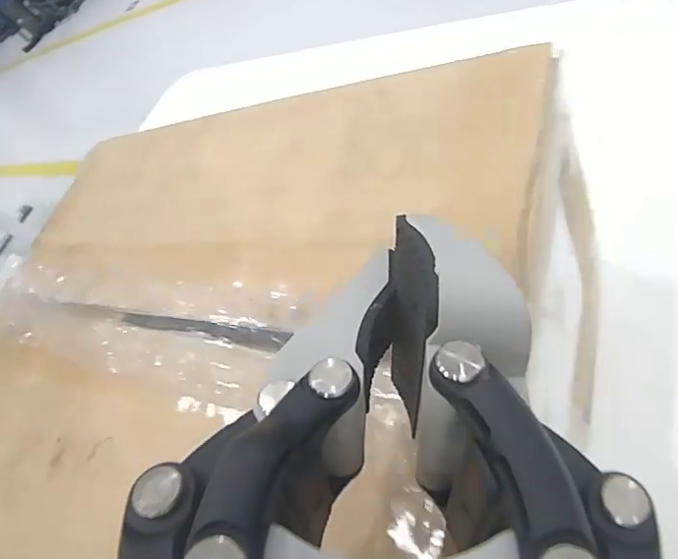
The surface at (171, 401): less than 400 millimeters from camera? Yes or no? yes
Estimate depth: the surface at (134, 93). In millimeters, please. ~2595 millimeters
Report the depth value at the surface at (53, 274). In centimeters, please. ~27.0 centimeters
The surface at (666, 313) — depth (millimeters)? ~238 millimeters
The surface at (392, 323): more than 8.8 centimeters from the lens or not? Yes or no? yes
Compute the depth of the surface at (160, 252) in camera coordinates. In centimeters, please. ~22.4 centimeters
